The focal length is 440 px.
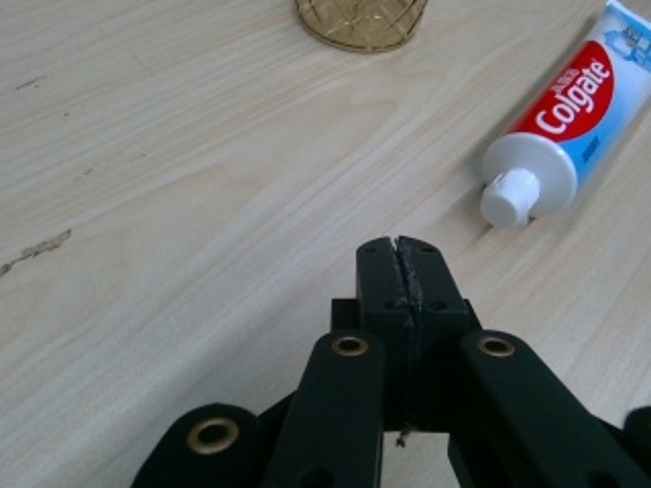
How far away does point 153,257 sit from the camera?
161 mm

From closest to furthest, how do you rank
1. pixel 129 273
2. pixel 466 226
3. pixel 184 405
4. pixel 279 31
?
pixel 184 405 → pixel 129 273 → pixel 466 226 → pixel 279 31

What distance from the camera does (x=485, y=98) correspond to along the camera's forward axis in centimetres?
22.1

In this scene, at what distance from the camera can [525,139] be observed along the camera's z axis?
0.527 ft

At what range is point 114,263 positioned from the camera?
0.520ft

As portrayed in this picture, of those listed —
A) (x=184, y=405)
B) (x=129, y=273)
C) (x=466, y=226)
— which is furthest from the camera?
(x=466, y=226)

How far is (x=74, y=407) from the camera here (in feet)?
0.441

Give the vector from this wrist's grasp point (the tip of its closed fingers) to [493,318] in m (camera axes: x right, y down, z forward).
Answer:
(0.045, 0.020, 0.047)

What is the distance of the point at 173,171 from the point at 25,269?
0.061 m

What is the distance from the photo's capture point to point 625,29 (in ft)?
0.722

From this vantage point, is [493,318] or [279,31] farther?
[279,31]

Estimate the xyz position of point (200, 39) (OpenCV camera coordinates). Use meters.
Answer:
(-0.062, -0.102, 0.225)

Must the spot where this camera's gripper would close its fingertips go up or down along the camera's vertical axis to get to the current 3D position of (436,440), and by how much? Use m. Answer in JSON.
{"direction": "down", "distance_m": 0.050}

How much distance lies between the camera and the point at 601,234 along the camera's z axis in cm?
18.2

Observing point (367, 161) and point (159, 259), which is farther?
point (367, 161)

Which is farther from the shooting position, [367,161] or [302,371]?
[367,161]

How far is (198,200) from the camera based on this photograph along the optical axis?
6.89 inches

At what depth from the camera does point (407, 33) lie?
0.232m

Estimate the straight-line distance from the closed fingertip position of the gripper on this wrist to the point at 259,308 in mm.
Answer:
60

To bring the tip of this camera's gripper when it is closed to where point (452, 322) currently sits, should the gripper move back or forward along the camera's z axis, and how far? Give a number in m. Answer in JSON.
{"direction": "back", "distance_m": 0.036}

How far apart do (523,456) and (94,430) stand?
12.4 centimetres

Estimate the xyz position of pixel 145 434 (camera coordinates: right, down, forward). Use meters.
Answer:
(-0.052, 0.056, 0.132)

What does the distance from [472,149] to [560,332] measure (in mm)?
91

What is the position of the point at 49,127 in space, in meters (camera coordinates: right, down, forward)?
(-0.112, -0.048, 0.188)

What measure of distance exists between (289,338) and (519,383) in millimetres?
98

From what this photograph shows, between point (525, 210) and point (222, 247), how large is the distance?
112 mm

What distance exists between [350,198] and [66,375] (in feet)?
0.377
